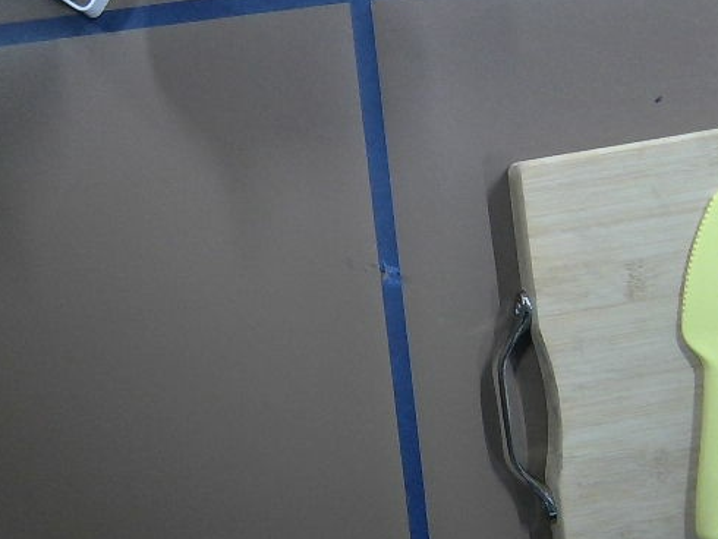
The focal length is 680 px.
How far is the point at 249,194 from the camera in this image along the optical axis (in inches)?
12.56

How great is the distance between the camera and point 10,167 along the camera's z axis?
1.010ft

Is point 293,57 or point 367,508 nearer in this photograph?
point 293,57

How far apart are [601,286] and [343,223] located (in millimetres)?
123

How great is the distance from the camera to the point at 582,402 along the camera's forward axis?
12.91 inches

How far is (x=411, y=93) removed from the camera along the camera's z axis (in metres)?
0.322

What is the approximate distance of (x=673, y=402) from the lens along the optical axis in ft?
1.083

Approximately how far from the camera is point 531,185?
12.44 inches

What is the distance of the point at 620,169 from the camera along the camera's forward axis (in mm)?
318

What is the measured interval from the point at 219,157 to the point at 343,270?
0.260 feet

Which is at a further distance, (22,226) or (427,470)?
(427,470)

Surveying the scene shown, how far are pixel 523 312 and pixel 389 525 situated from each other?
12.5cm

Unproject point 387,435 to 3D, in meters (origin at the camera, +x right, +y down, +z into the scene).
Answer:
(0.014, 0.082, 0.336)

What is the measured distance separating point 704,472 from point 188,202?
0.909 ft

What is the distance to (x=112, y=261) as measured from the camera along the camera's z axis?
12.43 inches

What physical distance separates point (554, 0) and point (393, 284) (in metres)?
0.152

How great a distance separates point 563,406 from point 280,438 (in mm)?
136

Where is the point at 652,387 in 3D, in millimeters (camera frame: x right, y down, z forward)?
(138, 56, 329)

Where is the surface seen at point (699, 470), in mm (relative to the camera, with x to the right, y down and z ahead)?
(163, 97, 334)

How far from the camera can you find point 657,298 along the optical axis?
0.324 meters
